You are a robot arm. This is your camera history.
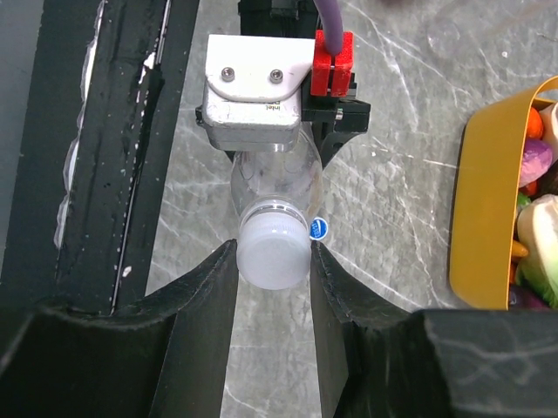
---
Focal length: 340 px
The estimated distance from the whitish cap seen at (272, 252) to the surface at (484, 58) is 52 cm.
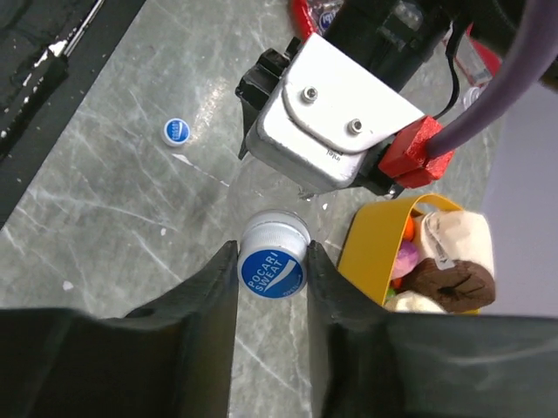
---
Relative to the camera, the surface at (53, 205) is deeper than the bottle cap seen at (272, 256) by 21 cm.
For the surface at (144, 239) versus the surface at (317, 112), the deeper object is the surface at (144, 239).
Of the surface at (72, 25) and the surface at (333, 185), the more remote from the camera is the surface at (72, 25).
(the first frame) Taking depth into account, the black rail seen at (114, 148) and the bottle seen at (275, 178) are 28 cm apart.
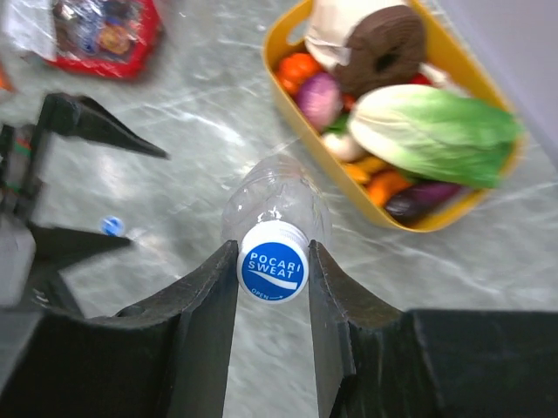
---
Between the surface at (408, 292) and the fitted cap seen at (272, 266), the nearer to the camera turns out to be the fitted cap seen at (272, 266).
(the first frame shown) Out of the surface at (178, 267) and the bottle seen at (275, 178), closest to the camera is the bottle seen at (275, 178).
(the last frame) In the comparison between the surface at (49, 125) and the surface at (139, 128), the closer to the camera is the surface at (49, 125).
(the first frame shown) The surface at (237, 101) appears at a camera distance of 14 cm.
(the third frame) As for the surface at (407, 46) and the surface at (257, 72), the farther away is the surface at (257, 72).
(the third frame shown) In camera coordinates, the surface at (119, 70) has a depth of 48 cm.
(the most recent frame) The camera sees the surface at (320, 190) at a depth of 50 cm.
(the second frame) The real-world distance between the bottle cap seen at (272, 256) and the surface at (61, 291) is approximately 31 cm.
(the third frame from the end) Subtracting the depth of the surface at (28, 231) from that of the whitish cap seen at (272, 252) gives -24 cm.
